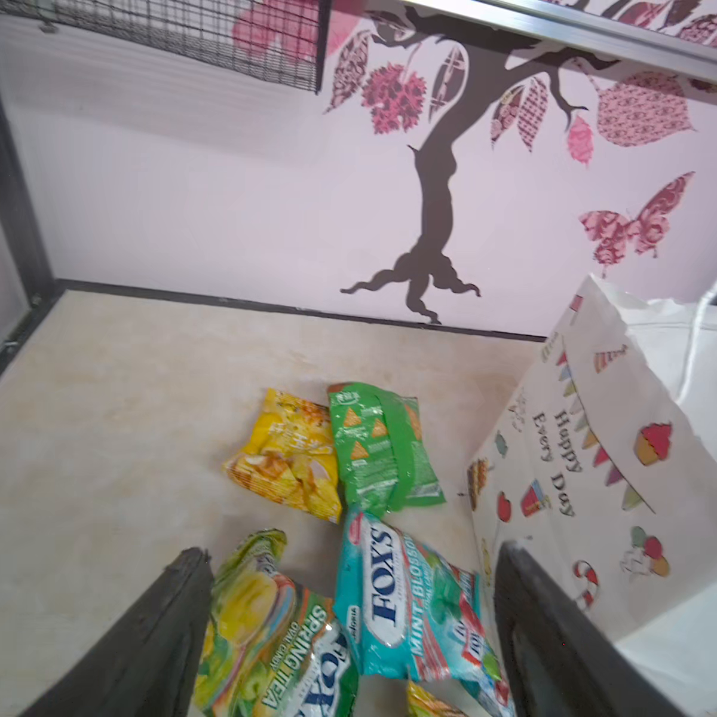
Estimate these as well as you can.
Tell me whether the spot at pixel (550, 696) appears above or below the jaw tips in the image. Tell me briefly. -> The spot at pixel (550, 696) appears below the jaw tips in the image.
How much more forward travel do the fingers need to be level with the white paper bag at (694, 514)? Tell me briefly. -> Still 78mm.
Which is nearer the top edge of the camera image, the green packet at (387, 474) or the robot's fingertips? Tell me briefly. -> The green packet at (387, 474) is closer to the top edge than the robot's fingertips.
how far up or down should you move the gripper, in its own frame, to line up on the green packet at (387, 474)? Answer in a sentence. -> The gripper should go 207mm down.
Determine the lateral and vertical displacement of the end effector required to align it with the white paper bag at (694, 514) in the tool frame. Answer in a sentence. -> Shift 174mm right and 73mm down.
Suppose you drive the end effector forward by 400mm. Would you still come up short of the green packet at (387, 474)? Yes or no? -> No
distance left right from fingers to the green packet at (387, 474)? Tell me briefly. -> Just about 44mm right.
